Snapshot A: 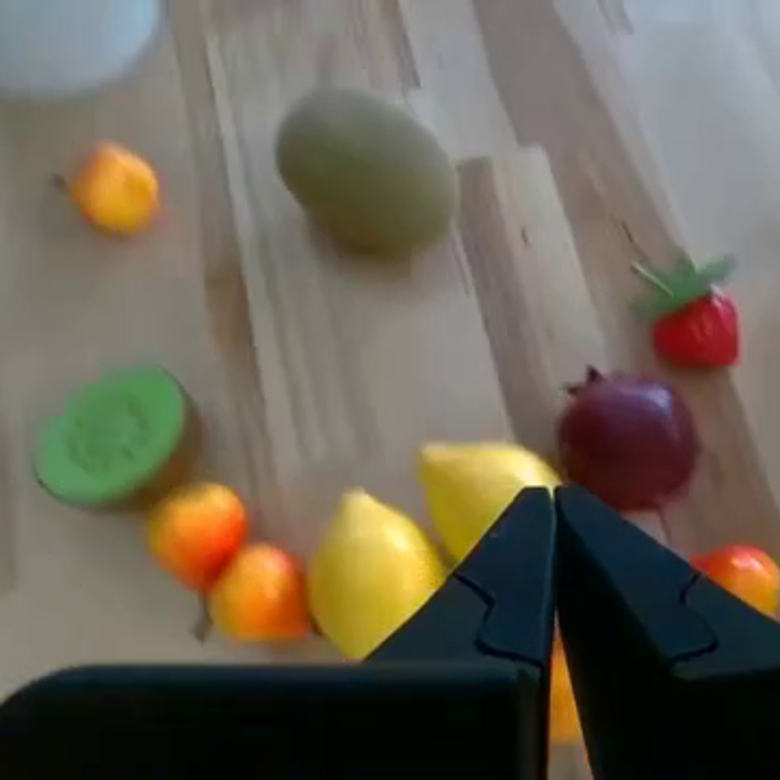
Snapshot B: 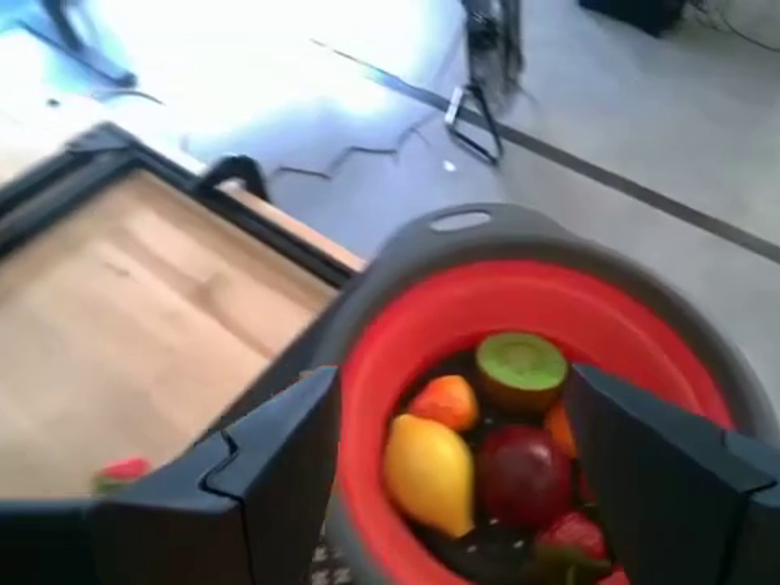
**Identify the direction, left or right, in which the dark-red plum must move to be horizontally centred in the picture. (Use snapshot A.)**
left

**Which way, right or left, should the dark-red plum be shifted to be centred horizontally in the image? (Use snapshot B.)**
left

